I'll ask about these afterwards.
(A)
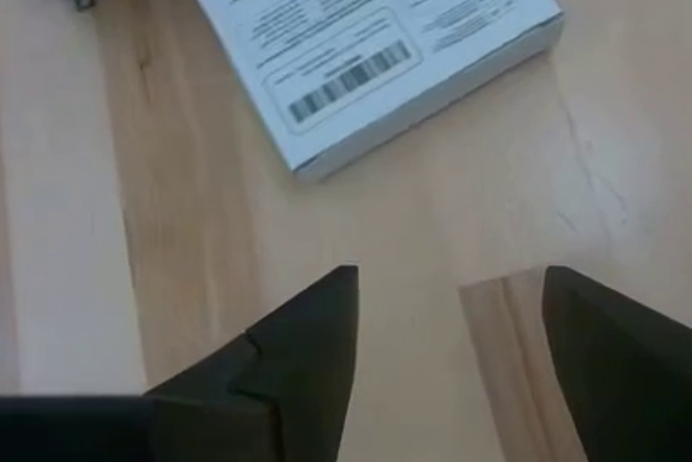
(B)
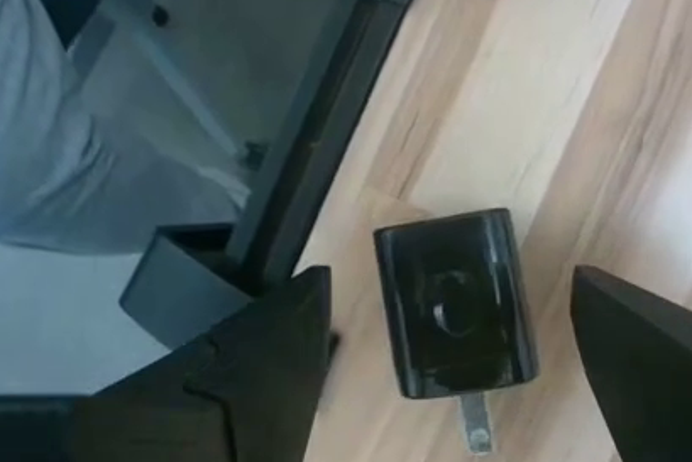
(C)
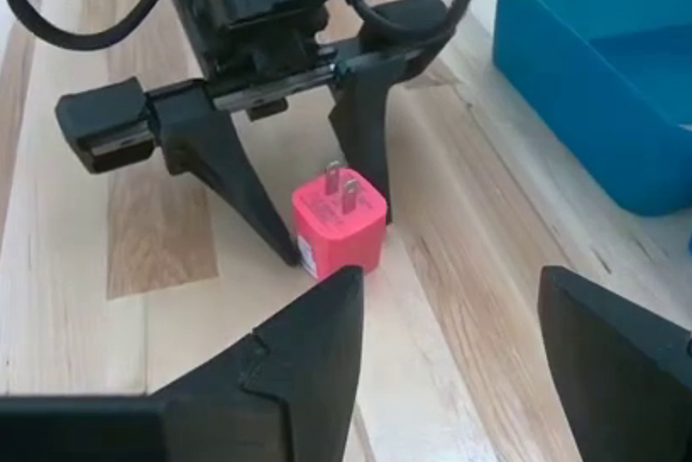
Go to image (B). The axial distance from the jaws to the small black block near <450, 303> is 5 millimetres.
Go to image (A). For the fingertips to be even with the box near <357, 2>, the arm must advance 65 millimetres.
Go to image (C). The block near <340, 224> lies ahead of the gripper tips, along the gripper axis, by 112 millimetres.
